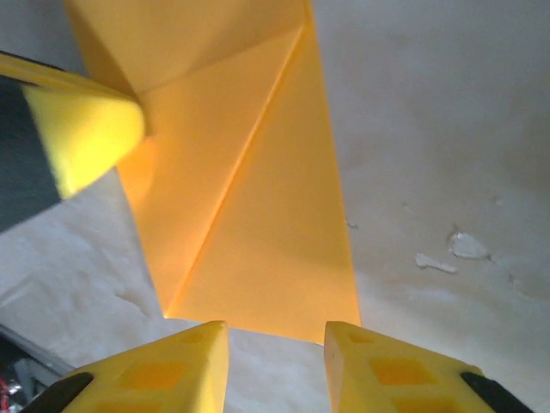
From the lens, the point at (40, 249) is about 8.4 inches away.
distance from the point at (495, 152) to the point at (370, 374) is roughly 2.2 inches
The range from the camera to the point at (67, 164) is 4.1 inches.
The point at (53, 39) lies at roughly 5.6 inches from the camera.
